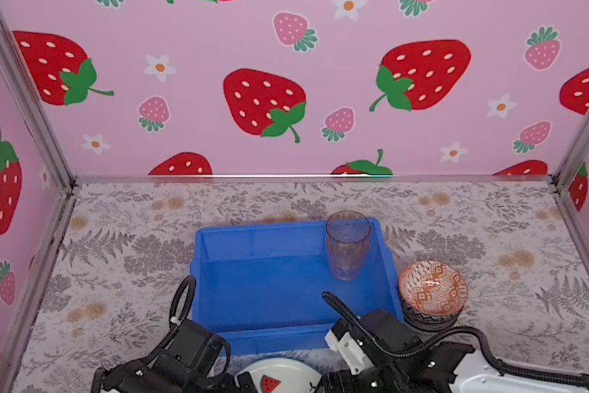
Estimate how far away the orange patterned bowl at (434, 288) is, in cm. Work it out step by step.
Physical size: about 11.9 cm
Endpoints: (399, 288), (469, 288)
Size in the image = 469 - 399 = 70 px
Focal length: about 520 px
Depth = focal length * physical size / size in the image = 520 * 11.9 / 70 = 88.4 cm
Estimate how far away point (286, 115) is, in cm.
114.4
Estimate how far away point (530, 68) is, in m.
1.061
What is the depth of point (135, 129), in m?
1.167
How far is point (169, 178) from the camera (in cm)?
127.7
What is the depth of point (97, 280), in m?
1.066
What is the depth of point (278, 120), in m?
1.157
